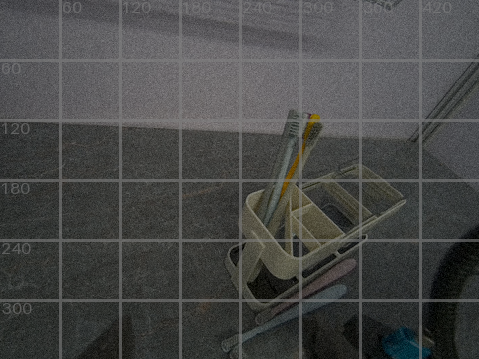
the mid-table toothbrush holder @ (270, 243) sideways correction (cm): right: 5.1
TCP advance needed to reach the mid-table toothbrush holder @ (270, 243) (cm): 10.8
